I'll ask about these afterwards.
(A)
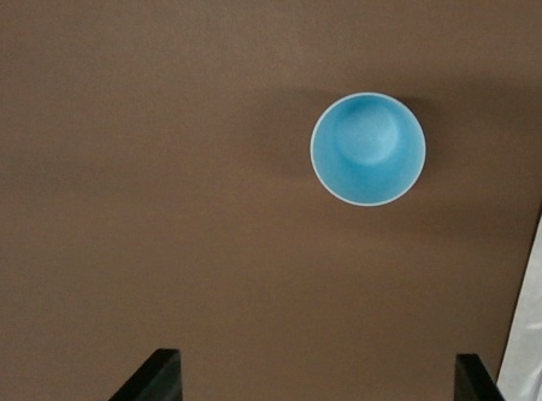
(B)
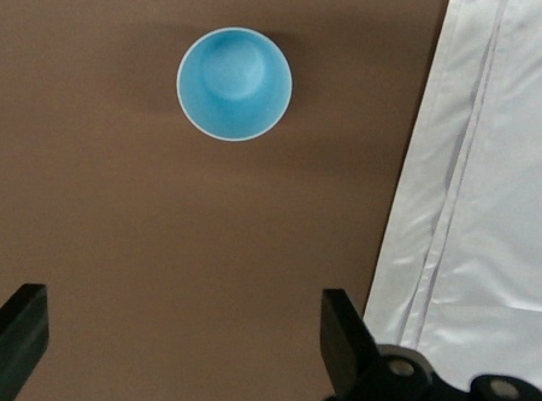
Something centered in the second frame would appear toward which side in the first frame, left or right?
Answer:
Right
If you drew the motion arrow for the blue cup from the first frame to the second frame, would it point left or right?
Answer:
Left
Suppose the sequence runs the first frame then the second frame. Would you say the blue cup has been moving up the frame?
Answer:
Yes
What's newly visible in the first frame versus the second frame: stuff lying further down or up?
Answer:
Up
